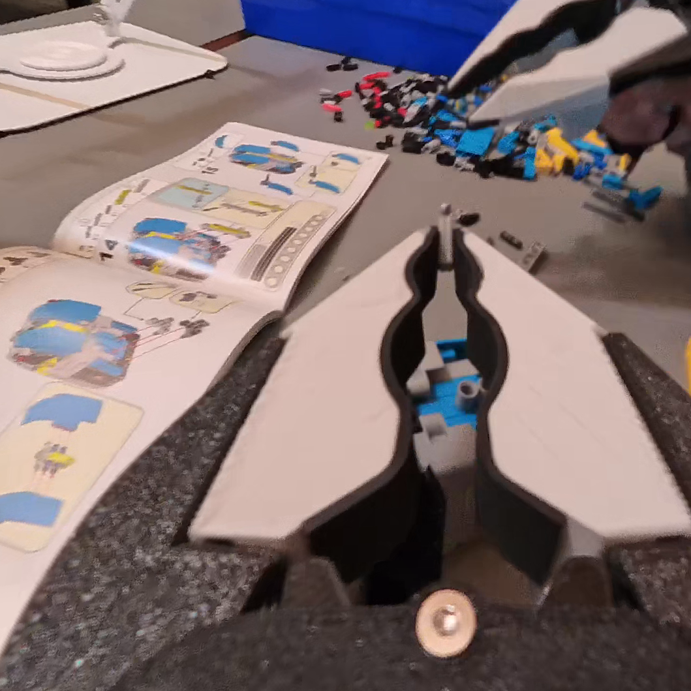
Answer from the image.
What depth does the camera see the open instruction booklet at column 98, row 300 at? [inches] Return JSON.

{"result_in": 10}

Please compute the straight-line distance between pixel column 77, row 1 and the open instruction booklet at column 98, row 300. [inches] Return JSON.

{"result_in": 99}

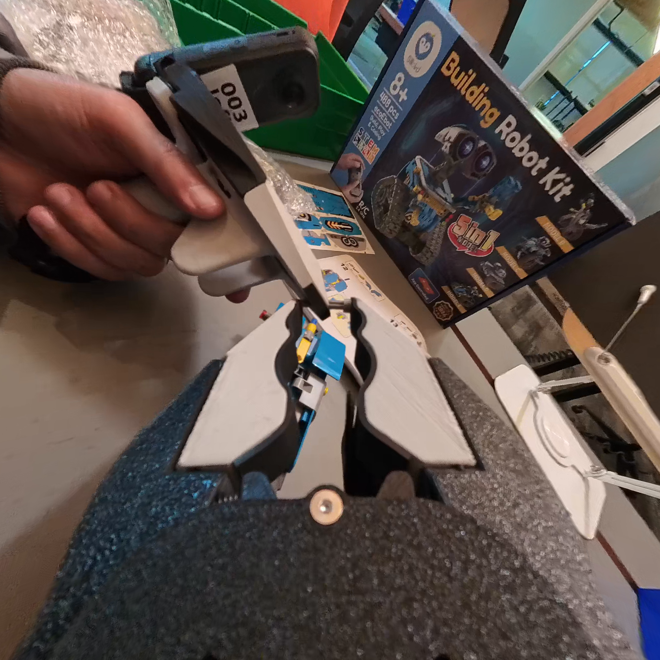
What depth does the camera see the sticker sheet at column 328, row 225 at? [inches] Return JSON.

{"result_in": 16}

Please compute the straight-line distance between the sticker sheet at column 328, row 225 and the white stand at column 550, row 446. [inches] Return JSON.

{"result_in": 18}

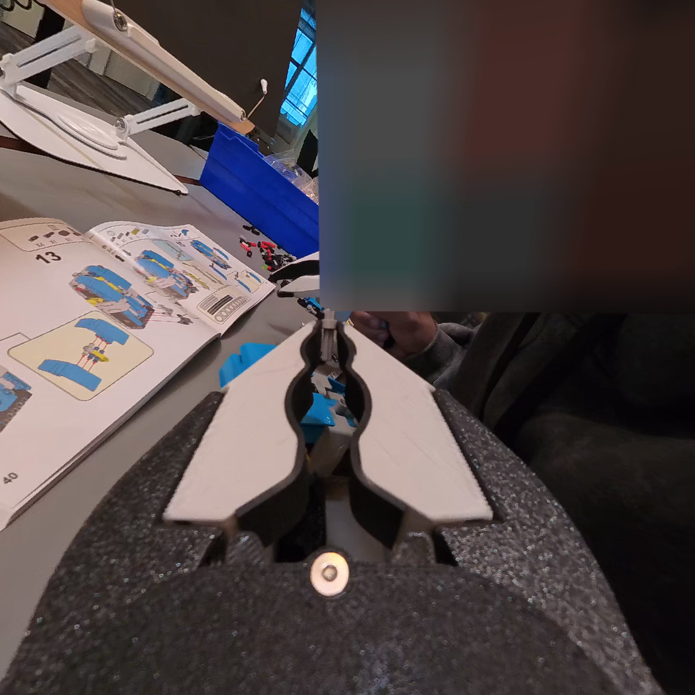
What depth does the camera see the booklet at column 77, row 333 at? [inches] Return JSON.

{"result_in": 7}

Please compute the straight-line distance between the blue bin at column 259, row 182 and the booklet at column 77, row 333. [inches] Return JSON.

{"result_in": 19}

